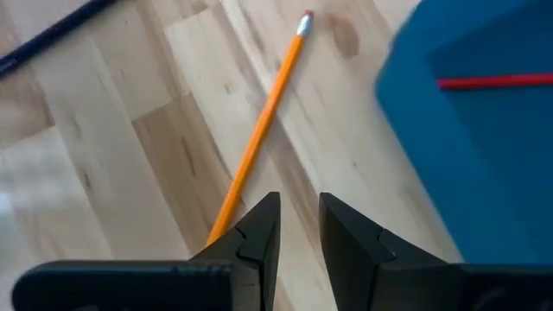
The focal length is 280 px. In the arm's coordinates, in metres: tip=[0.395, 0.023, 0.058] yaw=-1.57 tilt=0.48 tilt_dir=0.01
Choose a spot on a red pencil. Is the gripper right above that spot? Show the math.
Red pencil: at (492, 82)
Spot straight below the gripper: (295, 201)
Offset right in the image ≈ 0.135 m
Offset up in the image ≈ 0.081 m
Image right, in the arm's axes = (cos(yaw), sin(yaw)) = (cos(-1.57), sin(-1.57)) = (0.001, -1.000)
Image up, in the arm's axes = (-sin(yaw), cos(yaw)) = (1.000, 0.001)
Move = offset right × image right + offset up × image up = 0.135 × (0.001, -1.000) + 0.081 × (1.000, 0.001) = (0.081, -0.135) m
Target = tip + move = (0.395, 0.023) + (0.081, -0.135) = (0.476, -0.112) m
Length of the move = √(0.081² + (-0.135)²) = 0.157 m
Lined up (within 0.02 m)? 0.157 ≥ 0.02, so no
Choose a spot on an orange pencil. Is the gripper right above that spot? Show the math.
Orange pencil: at (258, 130)
Spot straight below the gripper: (295, 201)
Offset right in the image ≈ -0.024 m
Offset up in the image ≈ 0.046 m
Image right, in the arm's axes = (cos(yaw), sin(yaw)) = (cos(-1.57), sin(-1.57)) = (0.001, -1.000)
Image up, in the arm's axes = (-sin(yaw), cos(yaw)) = (1.000, 0.001)
Move = offset right × image right + offset up × image up = -0.024 × (0.001, -1.000) + 0.046 × (1.000, 0.001) = (0.046, 0.024) m
Target = tip + move = (0.395, 0.023) + (0.046, 0.024) = (0.441, 0.047) m
Length of the move = √(0.046² + 0.024²) = 0.052 m
Lined up (within 0.02 m)? 0.052 ≥ 0.02, so no
